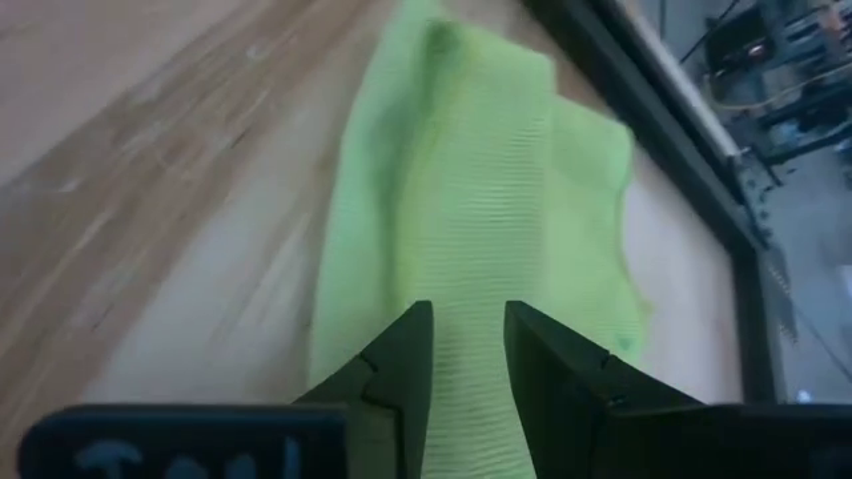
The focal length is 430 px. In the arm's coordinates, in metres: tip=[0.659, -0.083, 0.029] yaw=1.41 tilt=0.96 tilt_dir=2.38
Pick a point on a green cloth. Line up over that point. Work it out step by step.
Green cloth: at (483, 173)
Spot straight below the gripper: (388, 333)
Gap right in the image ≈ 0.010 m
Gap up in the image ≈ 0.045 m
Image right, in the arm's axes = (cos(yaw), sin(yaw)) = (cos(1.41), sin(1.41)) = (0.160, 0.987)
Image up, in the arm's axes = (-sin(yaw), cos(yaw)) = (-0.987, 0.160)
Move = gap right * image right + gap up * image up = 0.010 * (0.160, 0.987) + 0.045 * (-0.987, 0.160) = (-0.043, 0.017) m
Goal = tip + move = (0.659, -0.083) + (-0.043, 0.017) = (0.616, -0.066) m
Distance to move = sqrt((-0.043)^2 + 0.017^2) = 0.046 m
Already lined up (within 0.02 m)? 0.046 >= 0.02, so no
